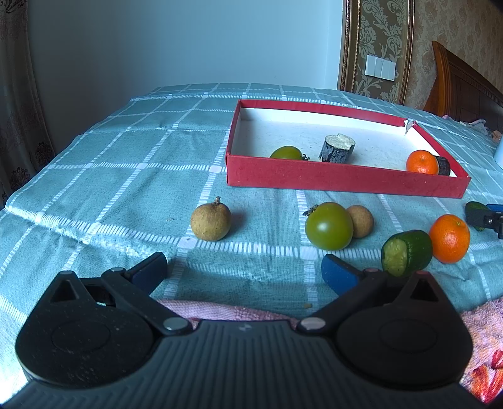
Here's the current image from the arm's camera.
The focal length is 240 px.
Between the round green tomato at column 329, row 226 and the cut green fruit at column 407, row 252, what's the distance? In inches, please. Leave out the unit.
2.4
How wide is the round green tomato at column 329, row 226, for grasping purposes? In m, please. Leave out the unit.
0.033
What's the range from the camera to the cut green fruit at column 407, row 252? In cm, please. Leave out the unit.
12.8
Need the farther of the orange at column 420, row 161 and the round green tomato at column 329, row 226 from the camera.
orange
